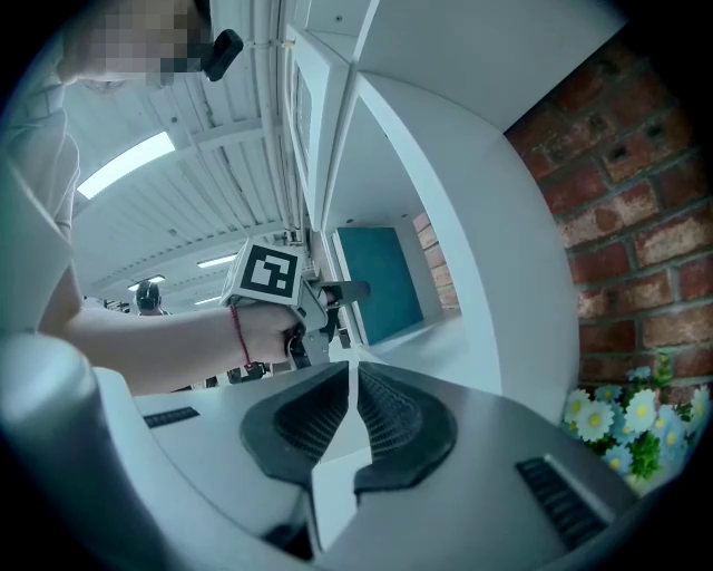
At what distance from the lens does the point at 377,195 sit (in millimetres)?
248

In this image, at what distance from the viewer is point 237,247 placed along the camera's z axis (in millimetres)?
2777

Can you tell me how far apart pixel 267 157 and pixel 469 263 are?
2.300 meters

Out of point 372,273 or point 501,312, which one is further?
point 372,273

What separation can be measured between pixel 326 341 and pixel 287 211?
7.790 ft

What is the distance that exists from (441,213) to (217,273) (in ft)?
14.063

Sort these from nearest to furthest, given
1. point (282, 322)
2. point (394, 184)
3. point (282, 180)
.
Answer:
point (282, 322), point (394, 184), point (282, 180)

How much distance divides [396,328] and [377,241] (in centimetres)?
17.1

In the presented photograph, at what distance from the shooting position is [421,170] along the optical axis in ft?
0.231

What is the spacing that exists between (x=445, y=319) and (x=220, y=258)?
3.692m

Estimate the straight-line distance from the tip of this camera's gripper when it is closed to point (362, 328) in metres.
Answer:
0.171

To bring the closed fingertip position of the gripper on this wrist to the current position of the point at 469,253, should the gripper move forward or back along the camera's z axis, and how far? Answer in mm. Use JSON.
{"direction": "back", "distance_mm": 45}

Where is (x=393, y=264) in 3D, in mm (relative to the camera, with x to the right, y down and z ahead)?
(76, -35, 335)

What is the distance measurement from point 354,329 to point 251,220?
9.927 ft

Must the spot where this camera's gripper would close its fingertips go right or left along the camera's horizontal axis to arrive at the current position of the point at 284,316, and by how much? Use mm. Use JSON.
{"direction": "left", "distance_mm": 65}

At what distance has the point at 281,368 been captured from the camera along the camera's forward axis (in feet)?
0.596

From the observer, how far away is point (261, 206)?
230.7 cm

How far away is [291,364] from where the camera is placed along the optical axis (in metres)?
0.173

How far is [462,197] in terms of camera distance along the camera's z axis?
0.220 feet

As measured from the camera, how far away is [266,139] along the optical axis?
1042 millimetres

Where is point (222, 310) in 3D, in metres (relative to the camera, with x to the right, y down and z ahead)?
(-0.129, 0.028, 0.137)

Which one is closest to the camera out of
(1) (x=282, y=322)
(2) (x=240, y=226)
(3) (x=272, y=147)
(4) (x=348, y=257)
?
(1) (x=282, y=322)

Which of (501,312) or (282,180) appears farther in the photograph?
(282,180)

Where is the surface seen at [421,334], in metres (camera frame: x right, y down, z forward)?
(0.106, 0.084, 0.256)

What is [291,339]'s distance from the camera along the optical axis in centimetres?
17.4

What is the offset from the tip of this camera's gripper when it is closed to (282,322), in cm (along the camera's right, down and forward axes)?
(-6.7, -1.2, 5.2)
